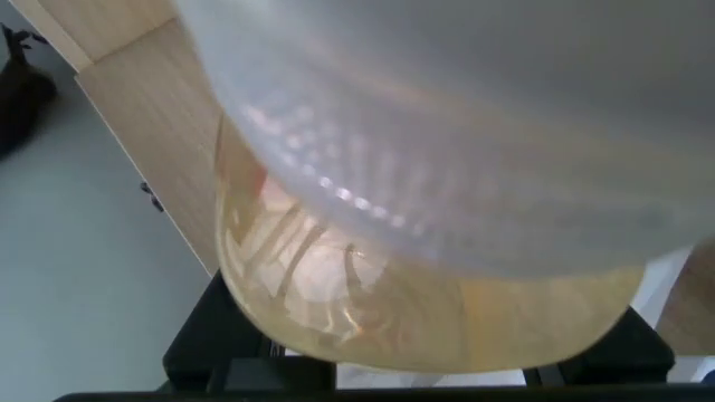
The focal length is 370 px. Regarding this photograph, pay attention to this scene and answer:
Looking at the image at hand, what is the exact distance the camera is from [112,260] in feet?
3.69

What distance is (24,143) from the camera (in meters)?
1.38

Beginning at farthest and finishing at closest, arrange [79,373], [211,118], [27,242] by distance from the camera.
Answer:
1. [27,242]
2. [79,373]
3. [211,118]

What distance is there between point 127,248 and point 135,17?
2.987ft

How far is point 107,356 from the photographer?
0.98 metres

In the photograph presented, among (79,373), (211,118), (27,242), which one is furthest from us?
(27,242)

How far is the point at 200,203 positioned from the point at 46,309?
1074 millimetres

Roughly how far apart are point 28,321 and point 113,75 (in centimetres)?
100.0

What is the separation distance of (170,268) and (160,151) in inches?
32.87

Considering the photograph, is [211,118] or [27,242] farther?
[27,242]

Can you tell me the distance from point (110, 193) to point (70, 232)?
0.553 ft

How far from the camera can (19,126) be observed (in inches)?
55.04

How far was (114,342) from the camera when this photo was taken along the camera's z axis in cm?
99.8

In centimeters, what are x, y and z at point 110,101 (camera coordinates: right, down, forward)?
(-29.0, -11.8, 42.7)

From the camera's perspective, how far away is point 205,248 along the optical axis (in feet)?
1.05

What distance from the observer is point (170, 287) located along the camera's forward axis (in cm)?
107.2

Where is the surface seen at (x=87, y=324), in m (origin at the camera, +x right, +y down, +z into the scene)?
(-0.760, 0.353, 1.025)

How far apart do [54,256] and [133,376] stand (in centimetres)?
50.7

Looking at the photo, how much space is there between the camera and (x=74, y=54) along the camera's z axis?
1.399 feet

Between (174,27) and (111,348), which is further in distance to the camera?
(111,348)

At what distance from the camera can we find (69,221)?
1.21 meters

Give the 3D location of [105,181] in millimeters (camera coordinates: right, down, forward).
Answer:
(-870, -66, 1260)

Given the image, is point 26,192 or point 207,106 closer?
point 207,106
